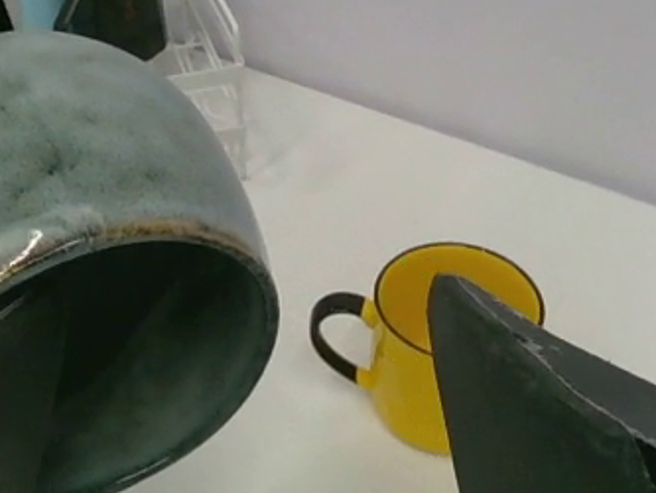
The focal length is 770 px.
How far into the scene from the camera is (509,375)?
10.9cm

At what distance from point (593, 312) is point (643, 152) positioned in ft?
0.505

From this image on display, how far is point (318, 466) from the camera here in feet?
1.430

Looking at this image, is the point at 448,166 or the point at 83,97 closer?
the point at 83,97

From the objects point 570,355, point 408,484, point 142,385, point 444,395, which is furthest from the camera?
point 408,484

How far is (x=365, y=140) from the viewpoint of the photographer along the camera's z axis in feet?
2.213

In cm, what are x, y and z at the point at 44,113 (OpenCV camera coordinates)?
(-5.3, -2.5, 13.9)

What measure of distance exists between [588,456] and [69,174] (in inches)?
3.67

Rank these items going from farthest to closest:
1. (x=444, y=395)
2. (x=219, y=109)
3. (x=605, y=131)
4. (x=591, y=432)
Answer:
(x=219, y=109) → (x=605, y=131) → (x=444, y=395) → (x=591, y=432)

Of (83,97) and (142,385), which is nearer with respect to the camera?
(83,97)

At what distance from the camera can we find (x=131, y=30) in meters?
0.656

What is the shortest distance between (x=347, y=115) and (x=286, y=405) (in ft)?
1.061

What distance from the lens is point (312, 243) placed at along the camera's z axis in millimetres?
573

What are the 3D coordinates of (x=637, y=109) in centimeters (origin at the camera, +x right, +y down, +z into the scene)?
(23.0, -10.3, 58.9)

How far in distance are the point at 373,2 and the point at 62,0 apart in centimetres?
27.3

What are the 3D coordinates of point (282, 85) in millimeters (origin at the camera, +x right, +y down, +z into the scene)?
(-44, -157, 742)

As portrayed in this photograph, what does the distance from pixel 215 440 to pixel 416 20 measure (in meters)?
0.385

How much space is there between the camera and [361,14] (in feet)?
2.197

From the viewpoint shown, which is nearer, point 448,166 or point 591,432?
point 591,432

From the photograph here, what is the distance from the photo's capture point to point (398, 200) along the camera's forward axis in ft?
2.013

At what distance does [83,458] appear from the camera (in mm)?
169

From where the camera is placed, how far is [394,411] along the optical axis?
437 mm
